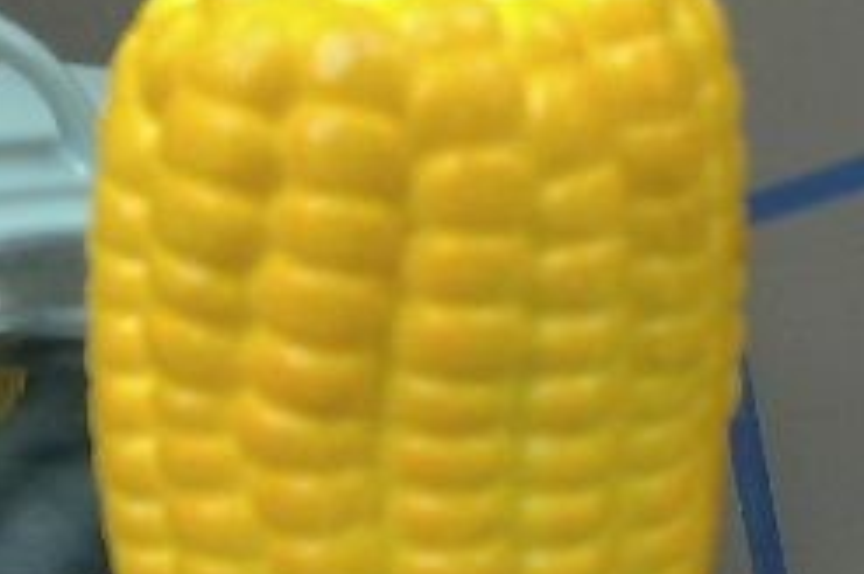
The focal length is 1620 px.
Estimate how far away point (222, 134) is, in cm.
10.2
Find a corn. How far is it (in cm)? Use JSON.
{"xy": [418, 243], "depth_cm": 10.1}
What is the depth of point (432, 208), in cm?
10.0
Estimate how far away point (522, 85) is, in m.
0.101
